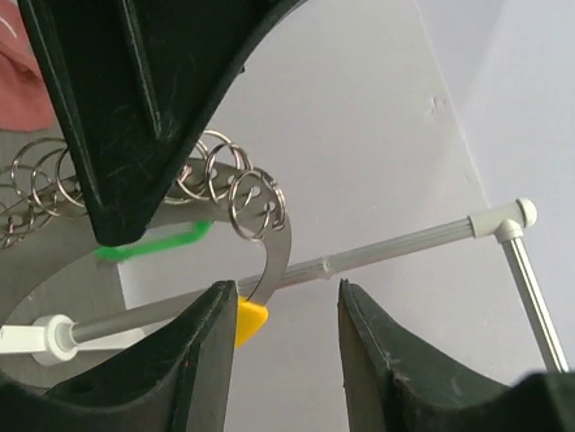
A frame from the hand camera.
**Question:** Is the yellow tag less than 0.9 inches from the gripper's fingertips? Answer yes or no.
**Answer:** No.

